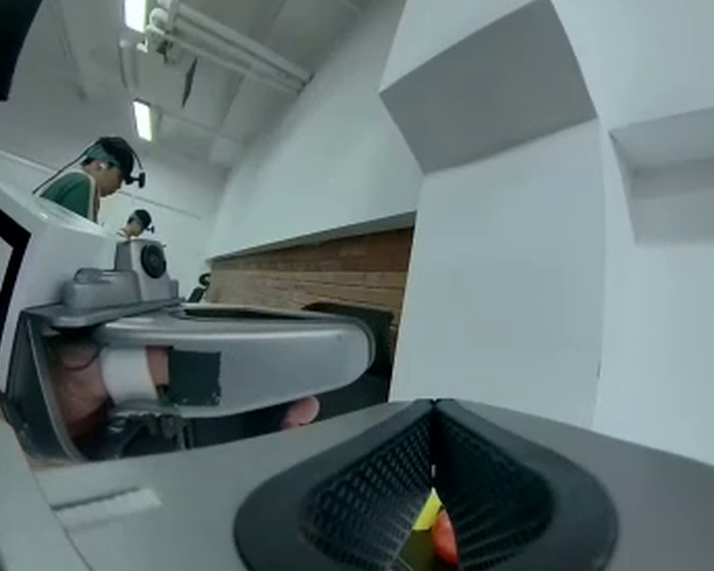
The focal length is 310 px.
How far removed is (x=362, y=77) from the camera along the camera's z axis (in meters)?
1.334

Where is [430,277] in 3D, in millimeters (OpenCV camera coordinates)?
(143, -15, 604)

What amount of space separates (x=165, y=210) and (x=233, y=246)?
298.0 cm

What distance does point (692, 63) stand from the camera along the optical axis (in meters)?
0.218

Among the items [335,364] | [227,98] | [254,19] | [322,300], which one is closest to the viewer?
[335,364]

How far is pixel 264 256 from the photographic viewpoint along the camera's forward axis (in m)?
2.521

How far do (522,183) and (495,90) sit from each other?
0.169m

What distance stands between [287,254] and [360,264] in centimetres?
92.9

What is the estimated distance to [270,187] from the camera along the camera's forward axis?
7.412ft

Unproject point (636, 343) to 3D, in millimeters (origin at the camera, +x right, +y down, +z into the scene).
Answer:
(460, 113, 395)

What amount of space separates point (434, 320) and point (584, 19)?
0.630 m

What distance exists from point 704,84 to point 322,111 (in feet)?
5.873

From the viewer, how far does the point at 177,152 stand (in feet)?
16.200

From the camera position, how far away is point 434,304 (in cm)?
58.2

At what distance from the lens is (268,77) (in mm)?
2247

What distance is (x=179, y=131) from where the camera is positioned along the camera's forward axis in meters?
4.186

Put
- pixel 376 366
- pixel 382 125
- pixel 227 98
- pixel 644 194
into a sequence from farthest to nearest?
pixel 227 98 → pixel 382 125 → pixel 376 366 → pixel 644 194

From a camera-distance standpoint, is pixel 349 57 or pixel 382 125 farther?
pixel 349 57

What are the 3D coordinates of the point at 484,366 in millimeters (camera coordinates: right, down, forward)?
(194, 131, 458)

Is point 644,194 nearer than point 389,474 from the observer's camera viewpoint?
No

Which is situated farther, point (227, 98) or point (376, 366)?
point (227, 98)

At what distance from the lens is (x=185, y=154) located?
4923 millimetres

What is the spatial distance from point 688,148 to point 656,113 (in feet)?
0.370
